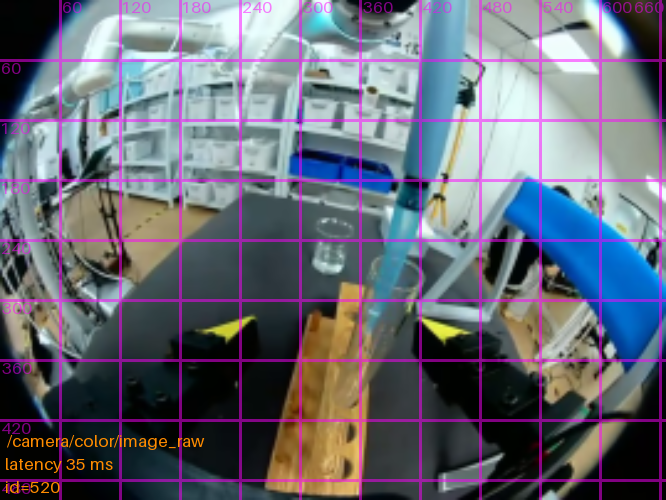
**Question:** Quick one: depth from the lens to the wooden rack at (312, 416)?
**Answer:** approximately 0.17 m

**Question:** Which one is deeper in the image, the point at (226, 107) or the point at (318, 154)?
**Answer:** the point at (318, 154)

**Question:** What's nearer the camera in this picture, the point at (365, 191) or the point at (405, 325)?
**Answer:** the point at (405, 325)

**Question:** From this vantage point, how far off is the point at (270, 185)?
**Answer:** approximately 2.11 m

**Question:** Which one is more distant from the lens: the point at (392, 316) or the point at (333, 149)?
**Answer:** the point at (333, 149)

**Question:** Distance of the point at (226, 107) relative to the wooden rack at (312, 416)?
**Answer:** approximately 2.17 m

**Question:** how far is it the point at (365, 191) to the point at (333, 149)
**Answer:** approximately 0.73 m

